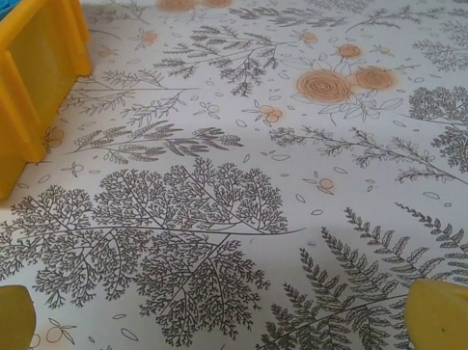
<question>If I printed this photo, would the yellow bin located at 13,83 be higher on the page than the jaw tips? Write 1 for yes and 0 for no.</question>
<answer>1</answer>
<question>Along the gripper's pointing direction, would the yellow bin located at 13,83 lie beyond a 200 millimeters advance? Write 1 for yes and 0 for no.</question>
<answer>0</answer>
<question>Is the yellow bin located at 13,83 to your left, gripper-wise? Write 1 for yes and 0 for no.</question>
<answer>1</answer>
